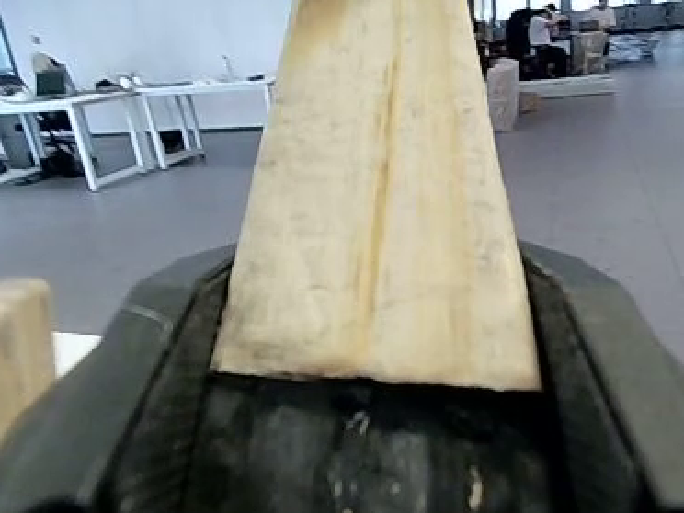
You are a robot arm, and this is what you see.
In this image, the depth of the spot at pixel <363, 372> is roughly 71 mm.
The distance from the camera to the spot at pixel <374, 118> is 90 mm.
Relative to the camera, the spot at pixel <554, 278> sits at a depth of 72 mm.
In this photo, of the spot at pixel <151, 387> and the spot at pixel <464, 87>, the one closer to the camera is the spot at pixel <151, 387>.
